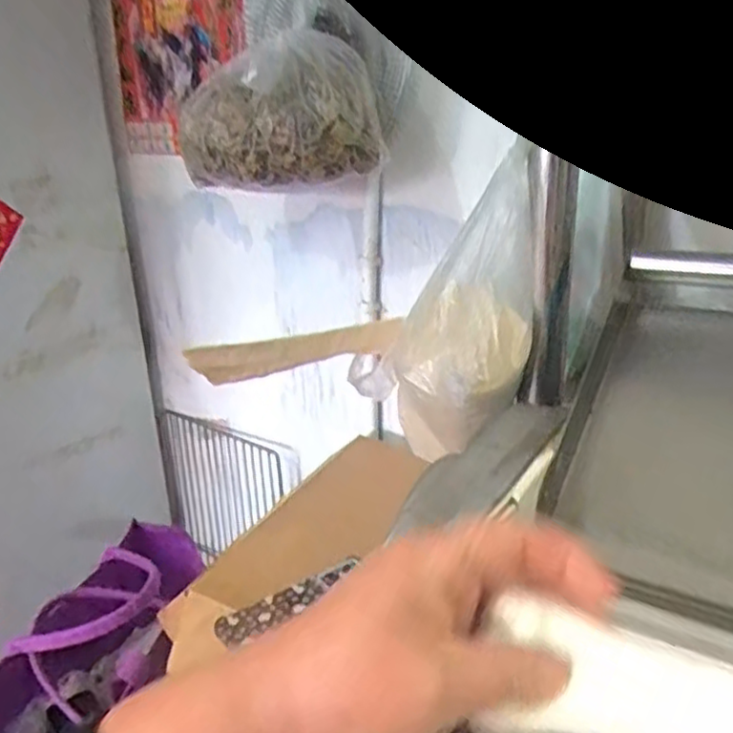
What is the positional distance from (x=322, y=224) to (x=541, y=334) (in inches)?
21.30

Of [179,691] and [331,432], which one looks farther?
[331,432]

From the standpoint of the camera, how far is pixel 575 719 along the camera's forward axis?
0.256 metres

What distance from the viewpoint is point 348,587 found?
0.847 feet

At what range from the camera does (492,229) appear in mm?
503

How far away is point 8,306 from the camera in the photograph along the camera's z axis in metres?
1.019

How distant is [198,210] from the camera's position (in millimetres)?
1123

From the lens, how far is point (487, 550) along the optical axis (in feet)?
0.840

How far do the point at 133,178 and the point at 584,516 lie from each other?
1006 mm

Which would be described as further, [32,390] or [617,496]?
[32,390]

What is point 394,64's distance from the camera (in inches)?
32.99

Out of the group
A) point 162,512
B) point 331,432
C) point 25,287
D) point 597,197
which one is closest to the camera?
point 597,197

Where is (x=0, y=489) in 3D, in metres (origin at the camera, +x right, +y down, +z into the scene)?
(-0.569, 0.191, 1.112)

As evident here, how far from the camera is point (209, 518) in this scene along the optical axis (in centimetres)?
128.3

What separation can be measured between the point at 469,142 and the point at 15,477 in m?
0.852

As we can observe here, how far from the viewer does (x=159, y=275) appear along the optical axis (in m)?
1.261

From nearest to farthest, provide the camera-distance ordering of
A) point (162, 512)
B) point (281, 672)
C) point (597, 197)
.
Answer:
point (281, 672)
point (597, 197)
point (162, 512)

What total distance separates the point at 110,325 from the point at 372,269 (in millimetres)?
470

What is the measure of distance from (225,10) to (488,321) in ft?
2.376

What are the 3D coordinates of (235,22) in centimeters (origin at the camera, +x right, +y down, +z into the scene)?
(-18.1, -47.4, 98.6)

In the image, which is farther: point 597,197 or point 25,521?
point 25,521

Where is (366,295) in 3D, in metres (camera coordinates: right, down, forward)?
(-0.001, -0.099, 0.994)

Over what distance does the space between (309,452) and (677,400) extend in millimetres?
793
